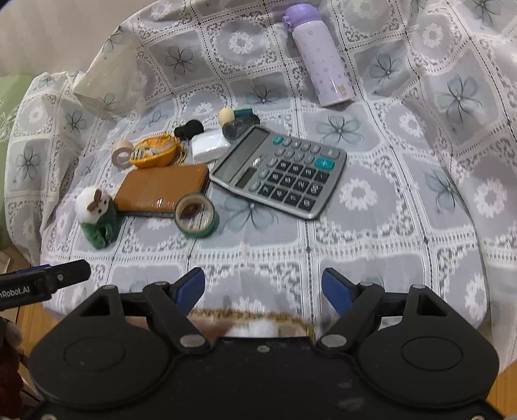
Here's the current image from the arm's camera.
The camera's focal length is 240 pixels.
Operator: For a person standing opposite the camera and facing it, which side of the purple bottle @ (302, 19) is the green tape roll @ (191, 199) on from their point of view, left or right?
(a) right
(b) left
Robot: (a) right
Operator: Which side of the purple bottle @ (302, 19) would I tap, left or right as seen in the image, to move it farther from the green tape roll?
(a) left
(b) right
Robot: (a) left
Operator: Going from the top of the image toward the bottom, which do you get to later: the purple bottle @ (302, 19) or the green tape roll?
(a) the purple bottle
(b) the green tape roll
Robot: (b) the green tape roll
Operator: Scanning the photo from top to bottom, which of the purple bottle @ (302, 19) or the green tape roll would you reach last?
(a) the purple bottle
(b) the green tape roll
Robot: (b) the green tape roll
